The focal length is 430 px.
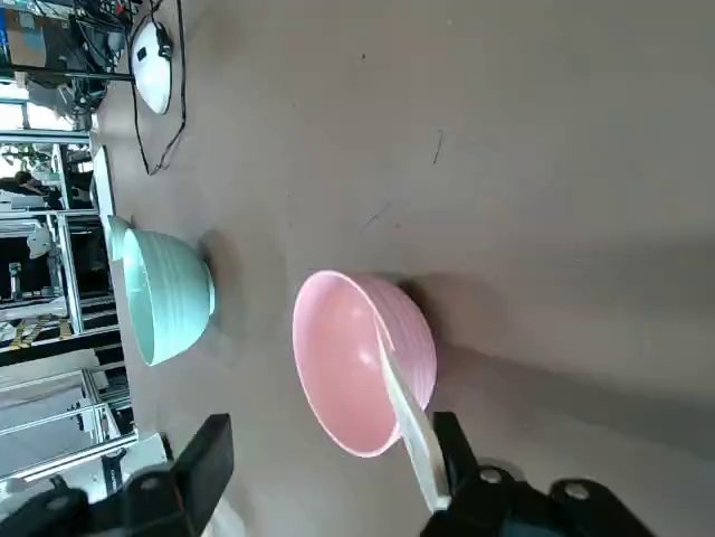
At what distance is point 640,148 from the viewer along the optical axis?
0.576ft

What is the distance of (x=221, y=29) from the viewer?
502mm

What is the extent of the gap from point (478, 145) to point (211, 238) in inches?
18.98

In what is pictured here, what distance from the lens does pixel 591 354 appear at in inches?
8.01

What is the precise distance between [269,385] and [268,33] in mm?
385

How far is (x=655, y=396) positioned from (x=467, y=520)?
14.9cm

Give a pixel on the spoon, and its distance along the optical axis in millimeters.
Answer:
(408, 430), 170 millimeters

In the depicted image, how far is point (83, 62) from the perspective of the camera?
48.80 inches

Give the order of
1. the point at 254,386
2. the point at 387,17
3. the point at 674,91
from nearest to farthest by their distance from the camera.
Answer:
the point at 674,91
the point at 387,17
the point at 254,386

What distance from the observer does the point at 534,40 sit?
0.673 feet

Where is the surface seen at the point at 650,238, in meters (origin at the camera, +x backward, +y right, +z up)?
(-0.177, 0.120, 0.013)

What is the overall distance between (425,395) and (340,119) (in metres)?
0.216

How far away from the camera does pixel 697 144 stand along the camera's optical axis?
161mm

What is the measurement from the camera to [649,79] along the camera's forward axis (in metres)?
0.170

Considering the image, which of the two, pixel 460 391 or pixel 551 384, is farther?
pixel 460 391

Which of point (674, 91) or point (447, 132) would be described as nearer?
point (674, 91)

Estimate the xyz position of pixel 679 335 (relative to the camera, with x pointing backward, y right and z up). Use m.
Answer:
(-0.173, 0.130, -0.026)

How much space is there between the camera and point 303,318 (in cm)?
32.0
